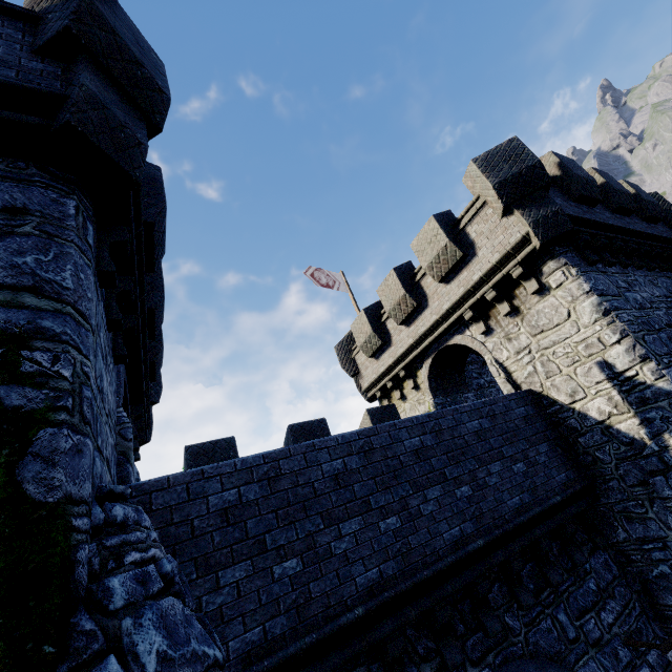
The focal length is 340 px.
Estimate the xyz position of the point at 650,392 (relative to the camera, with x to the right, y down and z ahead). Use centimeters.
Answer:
(684, 122, 730)

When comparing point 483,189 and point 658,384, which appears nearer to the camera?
point 658,384

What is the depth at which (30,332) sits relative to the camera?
269 centimetres

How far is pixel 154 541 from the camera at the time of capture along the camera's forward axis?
300 centimetres

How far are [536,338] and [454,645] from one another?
728 centimetres

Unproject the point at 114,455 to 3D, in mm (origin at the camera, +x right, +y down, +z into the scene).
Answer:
(-3145, 1696, 4781)

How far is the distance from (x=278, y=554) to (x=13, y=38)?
729 cm

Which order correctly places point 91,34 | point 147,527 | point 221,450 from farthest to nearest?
point 221,450 → point 91,34 → point 147,527

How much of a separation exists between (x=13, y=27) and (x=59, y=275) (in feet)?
11.4

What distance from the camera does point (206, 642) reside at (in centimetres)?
253

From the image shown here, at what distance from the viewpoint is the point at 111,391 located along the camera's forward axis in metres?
4.97

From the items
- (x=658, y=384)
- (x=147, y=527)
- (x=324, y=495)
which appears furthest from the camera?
(x=658, y=384)

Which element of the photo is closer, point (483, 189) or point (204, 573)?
point (204, 573)

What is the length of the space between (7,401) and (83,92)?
3.37m

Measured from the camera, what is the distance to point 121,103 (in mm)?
4254

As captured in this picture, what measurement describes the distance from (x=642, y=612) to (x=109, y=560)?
10.6 meters

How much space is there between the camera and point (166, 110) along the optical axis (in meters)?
5.04

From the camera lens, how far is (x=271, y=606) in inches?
178

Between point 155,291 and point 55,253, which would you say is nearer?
point 55,253

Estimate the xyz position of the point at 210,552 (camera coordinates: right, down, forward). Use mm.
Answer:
(-1713, 2959, 4586)

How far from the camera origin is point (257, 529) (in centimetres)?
496

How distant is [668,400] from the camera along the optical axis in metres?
7.08

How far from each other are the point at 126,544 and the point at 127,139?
4.40 meters
